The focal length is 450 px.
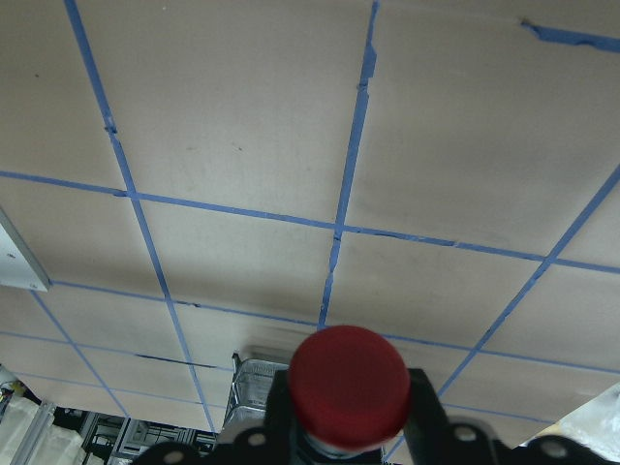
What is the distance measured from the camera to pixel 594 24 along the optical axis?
308mm

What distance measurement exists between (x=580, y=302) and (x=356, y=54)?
1.396ft

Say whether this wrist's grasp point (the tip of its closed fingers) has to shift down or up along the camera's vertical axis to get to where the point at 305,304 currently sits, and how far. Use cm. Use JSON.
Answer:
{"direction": "down", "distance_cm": 4.7}

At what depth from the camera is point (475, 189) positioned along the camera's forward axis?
0.438m

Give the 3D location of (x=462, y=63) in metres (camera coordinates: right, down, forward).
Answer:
(0.114, -0.129, 0.343)

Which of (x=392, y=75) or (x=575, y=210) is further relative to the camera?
(x=575, y=210)

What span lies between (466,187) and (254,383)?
522mm

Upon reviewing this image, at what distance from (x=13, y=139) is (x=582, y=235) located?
1.993ft

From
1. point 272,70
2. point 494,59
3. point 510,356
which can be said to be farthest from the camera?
point 510,356

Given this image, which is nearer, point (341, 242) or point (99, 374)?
point (341, 242)

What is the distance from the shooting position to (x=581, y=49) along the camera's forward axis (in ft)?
1.057

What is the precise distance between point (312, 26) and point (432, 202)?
21.4 centimetres

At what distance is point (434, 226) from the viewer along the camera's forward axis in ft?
1.596

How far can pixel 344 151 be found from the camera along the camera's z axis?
0.425 meters

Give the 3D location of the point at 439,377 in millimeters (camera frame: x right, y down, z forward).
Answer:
(215, 251, 772)

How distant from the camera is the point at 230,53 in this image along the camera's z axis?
1.194ft

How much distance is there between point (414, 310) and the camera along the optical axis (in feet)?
2.033

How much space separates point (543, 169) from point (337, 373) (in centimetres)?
35.6

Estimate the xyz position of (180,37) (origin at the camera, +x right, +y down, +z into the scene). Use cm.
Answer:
(-10.7, -15.6, 35.9)

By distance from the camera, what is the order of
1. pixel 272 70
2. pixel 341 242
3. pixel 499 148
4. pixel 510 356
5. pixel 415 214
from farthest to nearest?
pixel 510 356 > pixel 341 242 > pixel 415 214 > pixel 499 148 > pixel 272 70

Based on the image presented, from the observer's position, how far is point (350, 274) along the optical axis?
0.578 m

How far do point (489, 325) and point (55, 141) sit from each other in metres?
0.583

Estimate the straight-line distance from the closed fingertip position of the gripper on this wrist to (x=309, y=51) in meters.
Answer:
0.278

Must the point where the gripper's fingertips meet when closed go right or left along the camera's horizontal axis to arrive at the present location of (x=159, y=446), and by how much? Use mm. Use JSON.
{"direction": "left", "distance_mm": 49}

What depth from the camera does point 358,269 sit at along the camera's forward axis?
56.6 cm

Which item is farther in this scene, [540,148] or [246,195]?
[246,195]

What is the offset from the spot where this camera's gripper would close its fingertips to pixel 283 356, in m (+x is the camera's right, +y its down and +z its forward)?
(-0.067, 0.165, 0.638)
